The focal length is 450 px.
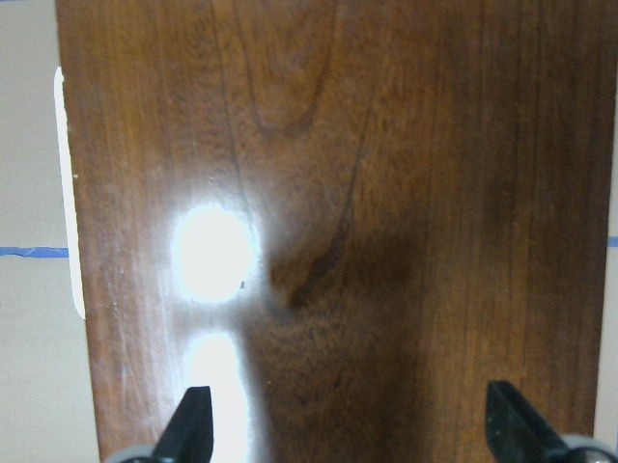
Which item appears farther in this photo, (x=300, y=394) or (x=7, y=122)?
(x=7, y=122)

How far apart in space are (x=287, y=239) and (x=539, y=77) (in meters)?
0.14

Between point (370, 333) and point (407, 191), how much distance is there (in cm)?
7.3

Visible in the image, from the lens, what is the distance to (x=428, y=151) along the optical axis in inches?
8.32

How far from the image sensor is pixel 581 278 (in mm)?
220

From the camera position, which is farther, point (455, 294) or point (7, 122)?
point (7, 122)

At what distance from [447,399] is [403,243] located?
3.39 inches

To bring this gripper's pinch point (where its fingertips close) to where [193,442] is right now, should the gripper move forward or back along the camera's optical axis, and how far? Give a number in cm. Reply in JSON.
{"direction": "back", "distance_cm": 3.6}

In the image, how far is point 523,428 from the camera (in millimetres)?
119

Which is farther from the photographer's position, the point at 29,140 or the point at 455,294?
the point at 29,140

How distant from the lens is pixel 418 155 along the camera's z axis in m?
0.21

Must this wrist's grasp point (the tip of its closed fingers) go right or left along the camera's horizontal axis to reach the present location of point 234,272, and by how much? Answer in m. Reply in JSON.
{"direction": "left", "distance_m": 0.051}

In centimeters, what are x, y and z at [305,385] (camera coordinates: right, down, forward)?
(-0.3, 7.9, 23.1)

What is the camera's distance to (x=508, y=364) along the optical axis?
0.23 m

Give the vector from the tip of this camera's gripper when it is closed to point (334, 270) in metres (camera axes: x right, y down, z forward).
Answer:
(-0.001, -0.039, 0.061)

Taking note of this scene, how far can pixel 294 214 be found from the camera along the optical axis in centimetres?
21.7

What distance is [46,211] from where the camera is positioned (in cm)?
43.6

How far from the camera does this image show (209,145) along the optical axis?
0.21 metres

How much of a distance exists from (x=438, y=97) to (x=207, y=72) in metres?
0.11

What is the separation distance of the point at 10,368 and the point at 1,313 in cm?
6.0

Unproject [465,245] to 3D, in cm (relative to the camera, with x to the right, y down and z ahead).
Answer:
(7.5, 0.6, 21.8)

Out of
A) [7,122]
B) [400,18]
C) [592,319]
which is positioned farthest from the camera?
[7,122]

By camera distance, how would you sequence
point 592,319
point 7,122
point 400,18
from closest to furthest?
point 400,18 < point 592,319 < point 7,122

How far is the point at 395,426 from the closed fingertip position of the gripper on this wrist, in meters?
0.09

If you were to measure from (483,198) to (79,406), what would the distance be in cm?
45.5

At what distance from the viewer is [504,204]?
0.21 meters

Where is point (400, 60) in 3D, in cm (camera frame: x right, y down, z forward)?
(4.1, -8.0, 20.5)
